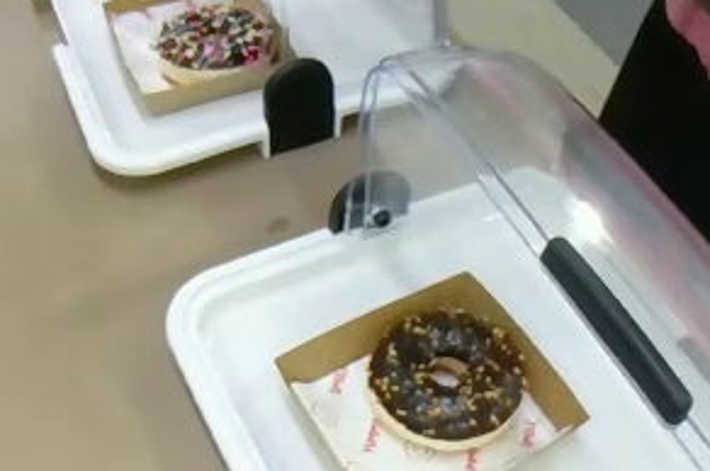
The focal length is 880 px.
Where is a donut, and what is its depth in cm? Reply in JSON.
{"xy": [448, 379], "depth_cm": 52.2}
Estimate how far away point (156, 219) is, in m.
0.60
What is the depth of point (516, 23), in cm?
231.4
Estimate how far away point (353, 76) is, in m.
0.69
